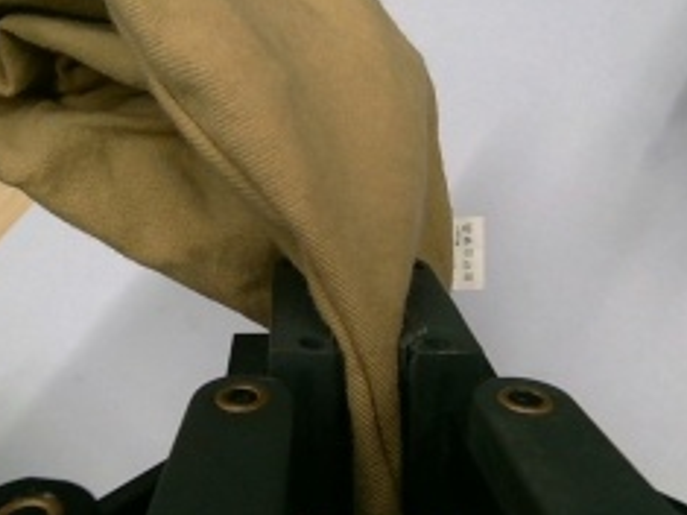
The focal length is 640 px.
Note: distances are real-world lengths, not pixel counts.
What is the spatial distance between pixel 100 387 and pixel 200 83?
0.853ft

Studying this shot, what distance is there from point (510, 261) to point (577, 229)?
35 mm

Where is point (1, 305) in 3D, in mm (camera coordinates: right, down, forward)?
(-191, 27, 340)

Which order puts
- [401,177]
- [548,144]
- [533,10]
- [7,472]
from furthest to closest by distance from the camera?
[533,10] → [548,144] → [7,472] → [401,177]

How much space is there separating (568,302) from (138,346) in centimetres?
20.7

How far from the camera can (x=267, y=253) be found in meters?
0.123

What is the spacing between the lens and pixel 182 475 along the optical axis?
60 millimetres

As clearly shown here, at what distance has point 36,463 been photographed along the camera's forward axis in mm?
290

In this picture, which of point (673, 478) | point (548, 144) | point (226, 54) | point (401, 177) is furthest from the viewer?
point (548, 144)

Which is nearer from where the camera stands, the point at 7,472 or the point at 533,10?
the point at 7,472

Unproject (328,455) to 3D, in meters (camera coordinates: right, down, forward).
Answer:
(-0.002, 0.027, 0.085)

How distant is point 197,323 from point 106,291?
5.9 cm

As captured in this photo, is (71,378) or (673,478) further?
(71,378)

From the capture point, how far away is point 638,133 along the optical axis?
332mm

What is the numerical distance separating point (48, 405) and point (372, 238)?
0.268 metres

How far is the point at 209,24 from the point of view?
0.085m

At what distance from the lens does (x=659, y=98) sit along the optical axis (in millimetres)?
341

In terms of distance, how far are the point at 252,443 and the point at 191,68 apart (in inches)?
1.90

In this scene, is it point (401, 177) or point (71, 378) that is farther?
point (71, 378)

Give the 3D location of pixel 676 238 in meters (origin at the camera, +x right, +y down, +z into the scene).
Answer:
(0.151, -0.008, 0.299)

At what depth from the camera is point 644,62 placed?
1.163ft

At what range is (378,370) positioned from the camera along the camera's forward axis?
0.088 m

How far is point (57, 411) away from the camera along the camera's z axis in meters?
0.302
